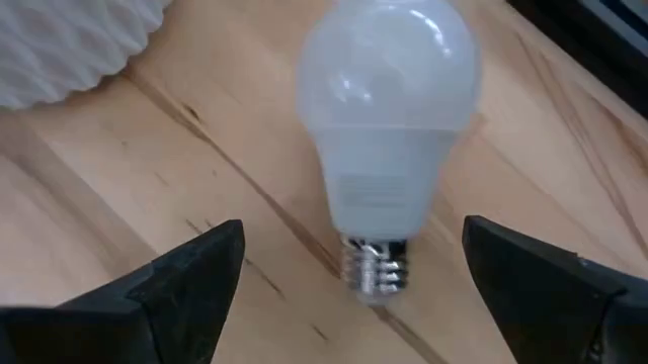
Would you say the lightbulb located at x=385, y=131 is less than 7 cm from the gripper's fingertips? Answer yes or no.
Yes.
